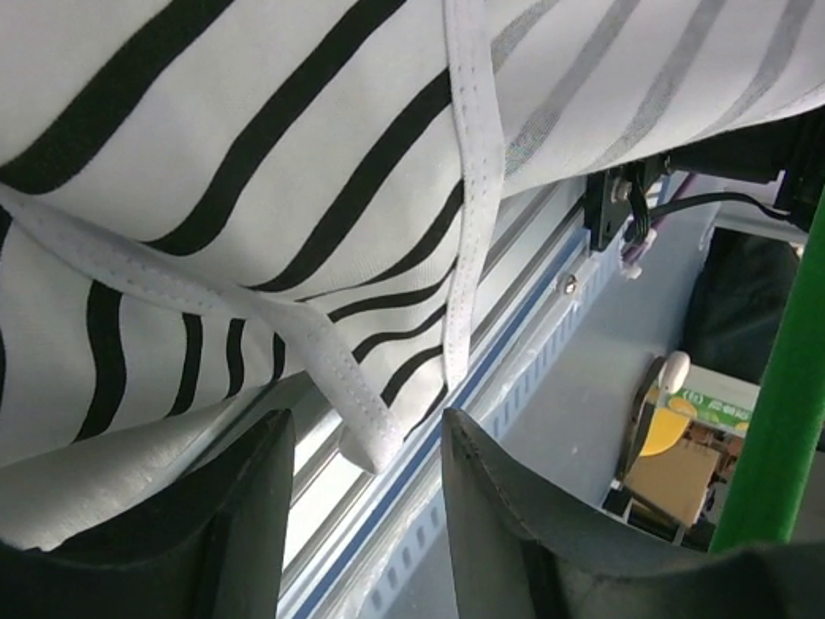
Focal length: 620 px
What's the left-right separation from the fingertips to the green bar? No need to be exact. -> From here, 7 cm to the right.
